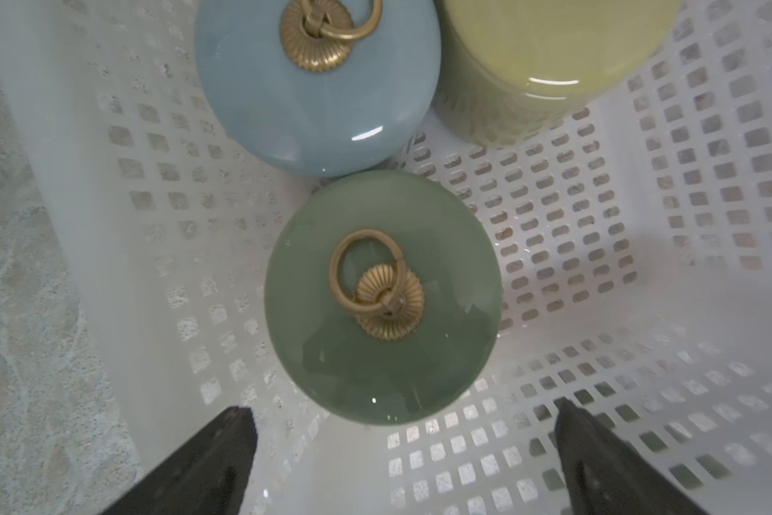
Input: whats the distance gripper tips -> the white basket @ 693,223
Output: 18.1 cm
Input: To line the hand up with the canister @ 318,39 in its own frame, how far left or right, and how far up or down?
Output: Left: 2.7 cm, up: 8.9 cm
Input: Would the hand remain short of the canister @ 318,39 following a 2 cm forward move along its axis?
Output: Yes
